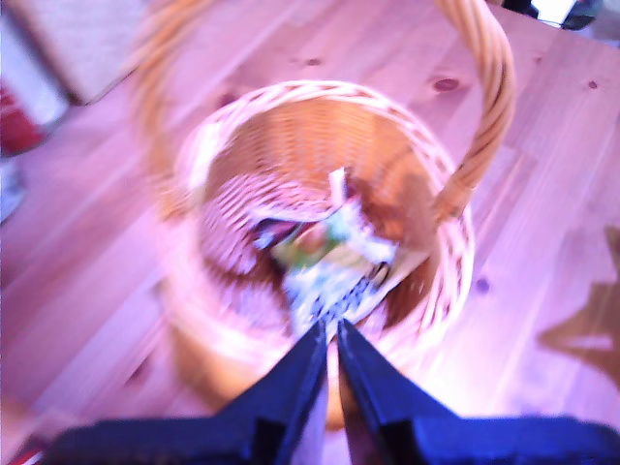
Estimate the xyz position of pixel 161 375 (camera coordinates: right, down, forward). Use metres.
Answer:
(-0.115, 0.102, 0.327)

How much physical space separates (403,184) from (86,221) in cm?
27.8

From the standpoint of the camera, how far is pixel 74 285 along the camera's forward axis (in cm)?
36.2

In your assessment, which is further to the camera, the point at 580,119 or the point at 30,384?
the point at 580,119

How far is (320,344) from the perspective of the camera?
0.370ft

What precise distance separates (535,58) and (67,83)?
1.621 feet

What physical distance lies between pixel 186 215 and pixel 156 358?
0.458 feet

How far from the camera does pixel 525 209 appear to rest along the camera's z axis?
1.280 ft

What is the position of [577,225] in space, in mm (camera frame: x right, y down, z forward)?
(227, -11, 383)

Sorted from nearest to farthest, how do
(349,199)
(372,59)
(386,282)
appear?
(386,282)
(349,199)
(372,59)

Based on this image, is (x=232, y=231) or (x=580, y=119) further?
(x=580, y=119)

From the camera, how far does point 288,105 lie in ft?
0.993

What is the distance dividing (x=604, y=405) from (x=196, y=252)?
0.989 feet

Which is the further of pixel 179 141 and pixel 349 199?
pixel 179 141

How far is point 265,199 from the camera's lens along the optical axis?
0.357 m

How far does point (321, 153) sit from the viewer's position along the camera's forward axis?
34.7 centimetres

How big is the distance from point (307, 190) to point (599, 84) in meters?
0.341

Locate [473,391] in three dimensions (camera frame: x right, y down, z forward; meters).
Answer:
(0.113, 0.111, 0.318)

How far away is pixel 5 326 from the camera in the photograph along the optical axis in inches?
13.59

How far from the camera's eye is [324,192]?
0.378 meters

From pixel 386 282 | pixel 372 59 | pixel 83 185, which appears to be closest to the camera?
pixel 386 282

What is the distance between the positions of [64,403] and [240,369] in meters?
0.190

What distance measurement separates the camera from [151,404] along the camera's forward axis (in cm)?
31.7
